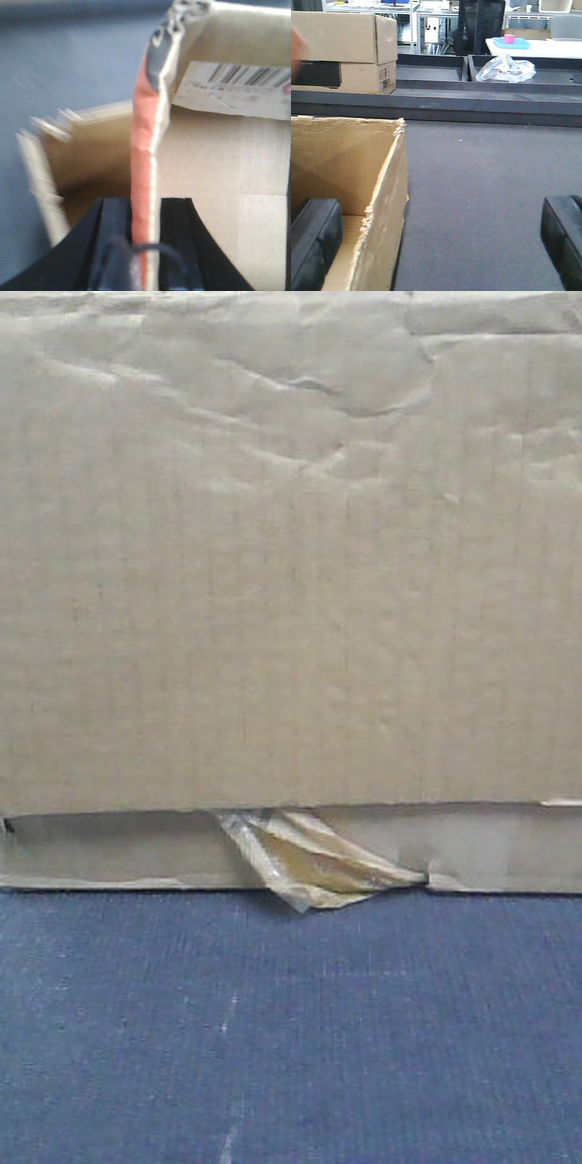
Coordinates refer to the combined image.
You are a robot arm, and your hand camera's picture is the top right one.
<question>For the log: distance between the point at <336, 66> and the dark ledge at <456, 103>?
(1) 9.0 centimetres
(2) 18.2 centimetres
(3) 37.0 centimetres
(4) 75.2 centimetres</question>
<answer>3</answer>
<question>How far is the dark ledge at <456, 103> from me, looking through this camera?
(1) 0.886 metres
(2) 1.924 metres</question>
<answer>1</answer>
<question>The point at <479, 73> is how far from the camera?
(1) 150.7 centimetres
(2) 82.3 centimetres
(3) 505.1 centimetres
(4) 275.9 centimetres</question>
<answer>1</answer>
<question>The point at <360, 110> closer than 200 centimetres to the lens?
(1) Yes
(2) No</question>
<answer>1</answer>
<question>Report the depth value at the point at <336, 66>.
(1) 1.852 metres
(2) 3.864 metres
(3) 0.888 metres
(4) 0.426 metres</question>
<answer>3</answer>
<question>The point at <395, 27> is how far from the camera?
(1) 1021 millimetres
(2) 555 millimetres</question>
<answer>1</answer>
